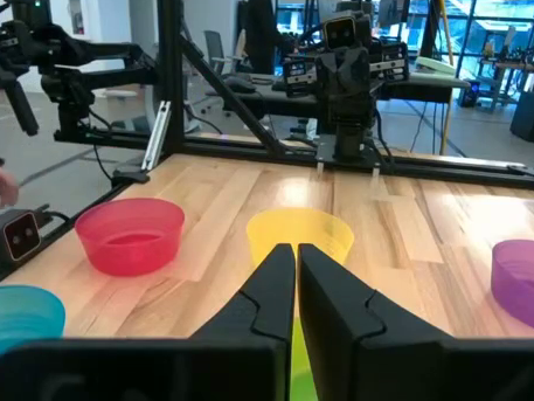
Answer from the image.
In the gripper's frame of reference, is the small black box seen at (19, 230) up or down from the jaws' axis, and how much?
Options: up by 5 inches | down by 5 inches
down by 5 inches
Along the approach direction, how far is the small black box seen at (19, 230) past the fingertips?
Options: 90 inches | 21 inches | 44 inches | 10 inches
10 inches
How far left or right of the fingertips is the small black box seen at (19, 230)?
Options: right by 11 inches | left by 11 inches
left by 11 inches
